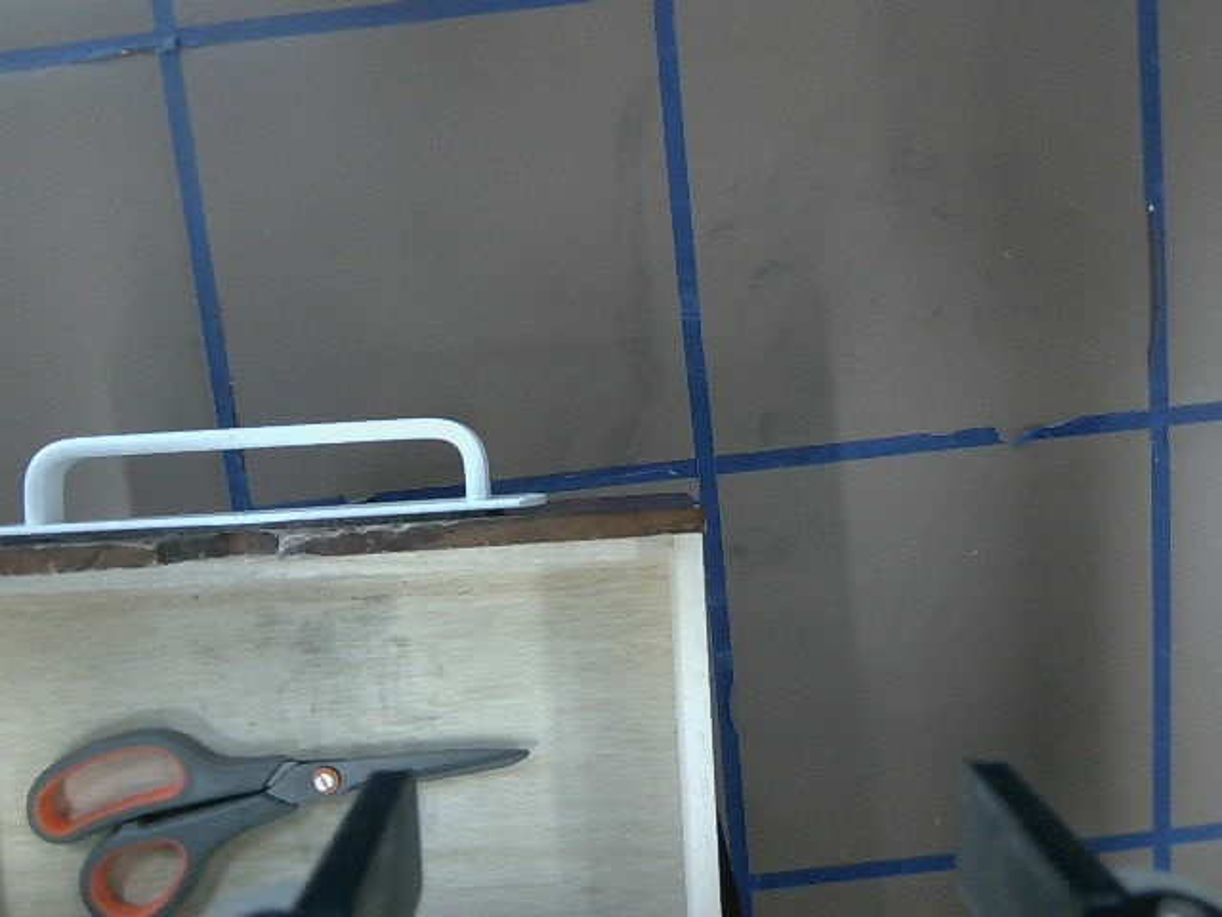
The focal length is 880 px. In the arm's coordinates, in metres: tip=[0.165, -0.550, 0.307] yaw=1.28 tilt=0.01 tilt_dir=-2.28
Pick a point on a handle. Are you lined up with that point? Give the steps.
Handle: at (121, 778)
Spot straight below the gripper: (648, 559)
Offset right in the image ≈ -0.221 m
Offset up in the image ≈ -0.089 m
Image right, in the arm's axes = (cos(yaw), sin(yaw)) = (cos(1.28), sin(1.28)) = (0.287, 0.958)
Image up, in the arm's axes = (-sin(yaw), cos(yaw)) = (-0.958, 0.287)
Move = offset right · image right + offset up · image up = -0.221 · (0.287, 0.958) + (-0.089) · (-0.958, 0.287) = (0.022, -0.237) m
Goal = tip + move = (0.165, -0.550) + (0.022, -0.237) = (0.187, -0.787) m
Length of the move = √(0.022² + (-0.237)²) = 0.238 m
Lined up (within 0.02 m)? 0.238 ≥ 0.02, so no
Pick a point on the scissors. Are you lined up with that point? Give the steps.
Scissors: at (176, 797)
Spot straight below the gripper: (648, 559)
Offset right in the image ≈ -0.196 m
Offset up in the image ≈ -0.095 m
Image right, in the arm's axes = (cos(yaw), sin(yaw)) = (cos(1.28), sin(1.28)) = (0.287, 0.958)
Image up, in the arm's axes = (-sin(yaw), cos(yaw)) = (-0.958, 0.287)
Move = offset right · image right + offset up · image up = -0.196 · (0.287, 0.958) + (-0.095) · (-0.958, 0.287) = (0.035, -0.215) m
Goal = tip + move = (0.165, -0.550) + (0.035, -0.215) = (0.200, -0.765) m
Length of the move = √(0.035² + (-0.215)²) = 0.218 m
Lined up (within 0.02 m)? 0.218 ≥ 0.02, so no
